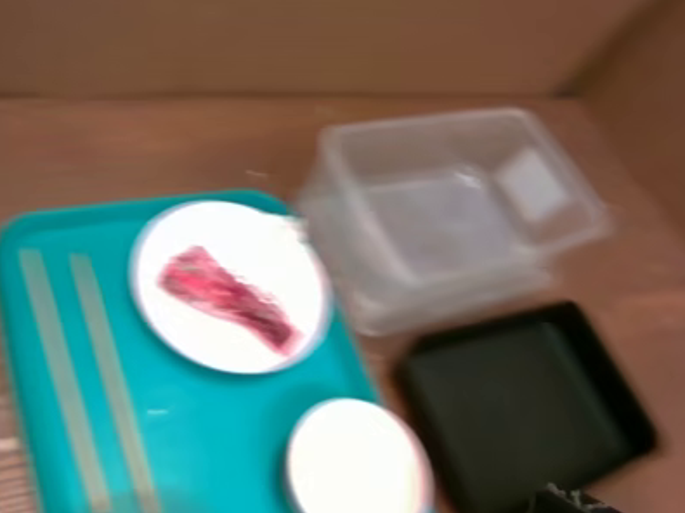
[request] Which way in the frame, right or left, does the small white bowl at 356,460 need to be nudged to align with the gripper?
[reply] left
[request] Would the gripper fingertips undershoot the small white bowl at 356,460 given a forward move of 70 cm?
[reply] No
